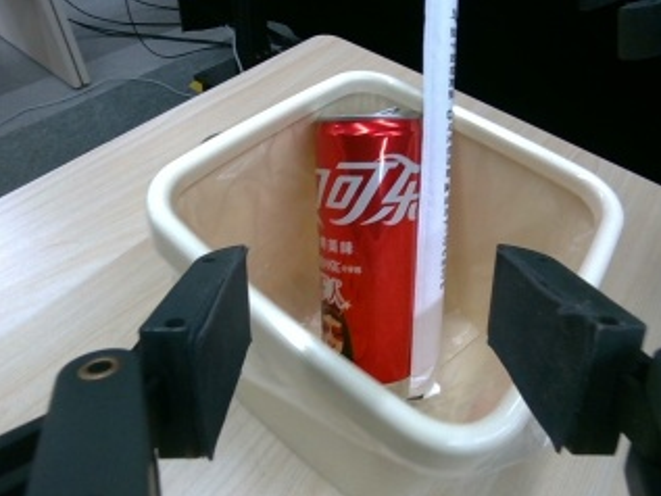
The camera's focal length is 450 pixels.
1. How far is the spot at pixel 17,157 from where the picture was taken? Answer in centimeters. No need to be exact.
133
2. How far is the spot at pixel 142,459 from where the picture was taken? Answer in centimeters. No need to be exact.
5
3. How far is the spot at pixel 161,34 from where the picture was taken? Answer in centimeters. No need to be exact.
183
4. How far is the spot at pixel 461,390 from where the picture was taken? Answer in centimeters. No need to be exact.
28
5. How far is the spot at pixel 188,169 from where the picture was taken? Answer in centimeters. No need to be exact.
18
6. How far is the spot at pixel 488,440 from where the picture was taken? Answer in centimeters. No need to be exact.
13
